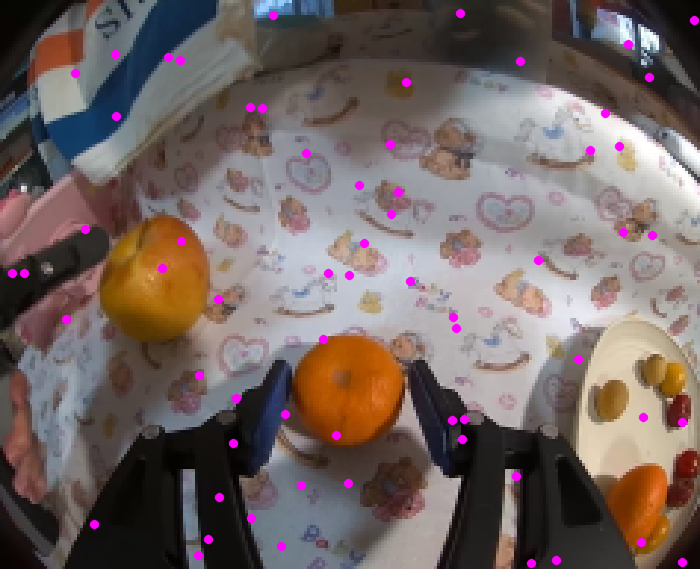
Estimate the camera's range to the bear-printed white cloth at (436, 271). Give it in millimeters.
I'd estimate 187 millimeters.
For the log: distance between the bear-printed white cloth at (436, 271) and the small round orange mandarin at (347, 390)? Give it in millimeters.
About 122 millimeters.
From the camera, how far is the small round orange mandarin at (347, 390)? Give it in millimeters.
97 millimeters or so.
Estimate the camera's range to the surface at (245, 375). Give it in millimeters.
146 millimeters, roughly.
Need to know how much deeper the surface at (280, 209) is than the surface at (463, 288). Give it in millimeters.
It's 30 millimeters farther away.
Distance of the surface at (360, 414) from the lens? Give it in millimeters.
Roughly 94 millimeters from the viewpoint.
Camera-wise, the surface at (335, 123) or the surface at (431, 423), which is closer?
The nearer one is the surface at (431, 423).
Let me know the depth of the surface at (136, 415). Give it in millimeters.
It's roughly 124 millimeters from the lens.
